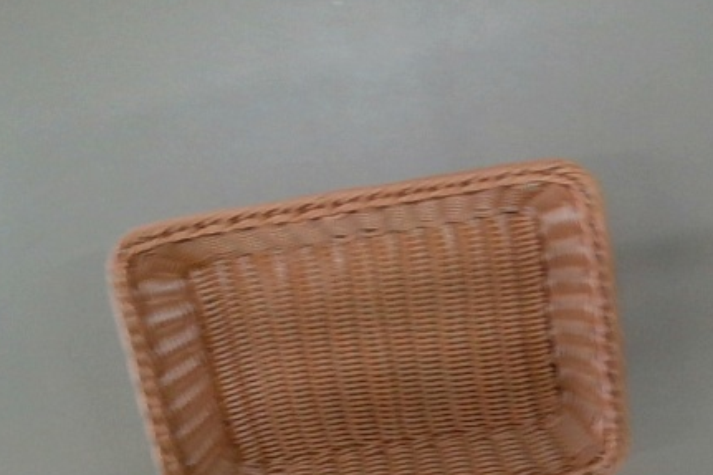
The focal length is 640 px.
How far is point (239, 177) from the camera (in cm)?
48.6
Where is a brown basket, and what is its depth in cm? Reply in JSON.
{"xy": [392, 351], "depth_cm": 51.0}
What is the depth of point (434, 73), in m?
0.473
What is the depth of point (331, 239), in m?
0.485
